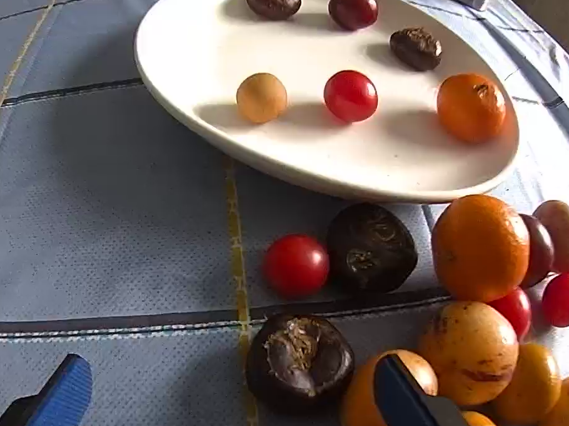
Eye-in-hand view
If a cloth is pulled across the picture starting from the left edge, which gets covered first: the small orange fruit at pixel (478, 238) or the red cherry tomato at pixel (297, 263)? the red cherry tomato
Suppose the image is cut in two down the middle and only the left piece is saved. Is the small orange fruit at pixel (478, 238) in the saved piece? no
